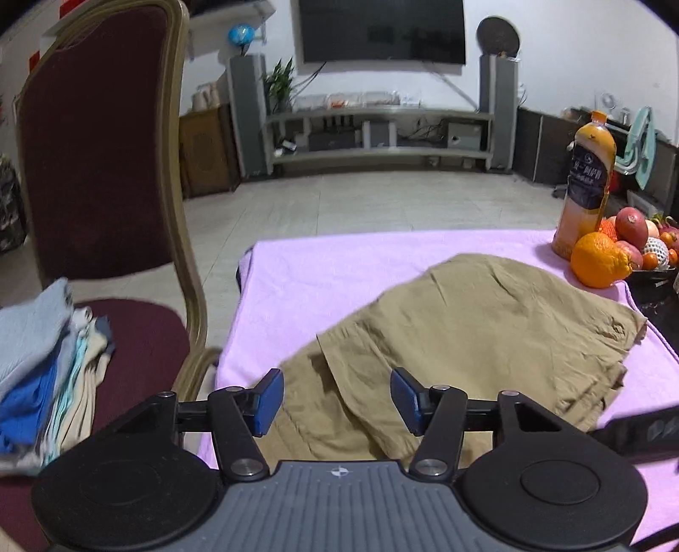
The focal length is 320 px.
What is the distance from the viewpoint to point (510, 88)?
171.1 cm

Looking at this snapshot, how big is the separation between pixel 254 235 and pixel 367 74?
1531mm

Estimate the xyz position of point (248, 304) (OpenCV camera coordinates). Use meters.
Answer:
(-0.130, 0.005, 0.432)

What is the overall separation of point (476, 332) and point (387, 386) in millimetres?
133

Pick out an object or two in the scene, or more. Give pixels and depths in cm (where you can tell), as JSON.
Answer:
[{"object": "juice bottle", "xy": [587, 178], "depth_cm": 38.3}, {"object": "fruit tray", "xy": [649, 251]}, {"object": "pink cloth", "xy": [339, 271], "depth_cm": 48.1}, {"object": "maroon chair", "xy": [98, 169], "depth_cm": 31.3}]

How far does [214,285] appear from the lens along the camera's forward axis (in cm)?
115.3

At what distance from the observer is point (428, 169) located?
2211 mm

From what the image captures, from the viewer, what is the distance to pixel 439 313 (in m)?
0.34

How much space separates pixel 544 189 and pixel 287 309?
2.40 meters

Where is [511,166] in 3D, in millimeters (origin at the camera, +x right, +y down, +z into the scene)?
(1367, -1083, 2107)

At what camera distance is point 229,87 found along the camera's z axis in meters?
1.72

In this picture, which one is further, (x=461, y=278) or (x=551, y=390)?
(x=461, y=278)

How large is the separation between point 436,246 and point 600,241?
0.968 ft

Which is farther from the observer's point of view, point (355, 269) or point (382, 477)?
point (355, 269)

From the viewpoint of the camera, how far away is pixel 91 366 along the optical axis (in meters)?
0.25

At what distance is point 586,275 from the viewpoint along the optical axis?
0.40 meters

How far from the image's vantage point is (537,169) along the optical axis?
1892 millimetres

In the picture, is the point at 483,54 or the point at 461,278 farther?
the point at 483,54
